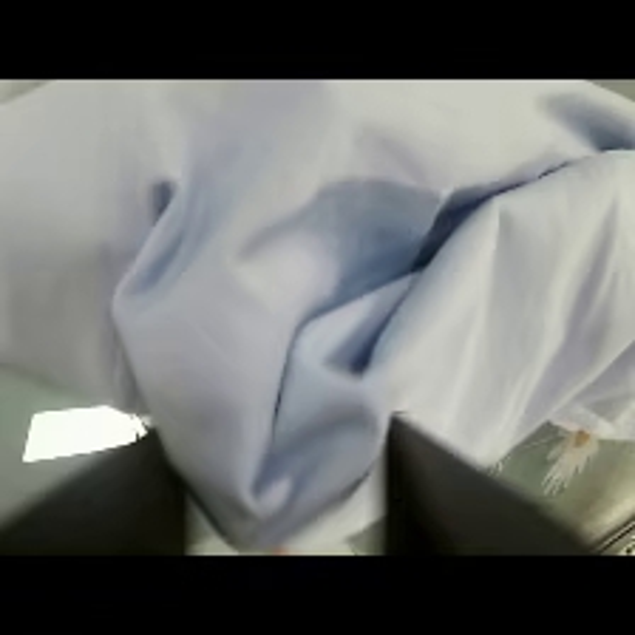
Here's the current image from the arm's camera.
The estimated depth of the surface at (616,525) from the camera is 0.757m.
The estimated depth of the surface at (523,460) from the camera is 0.436m.
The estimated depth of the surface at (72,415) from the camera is 0.180m.
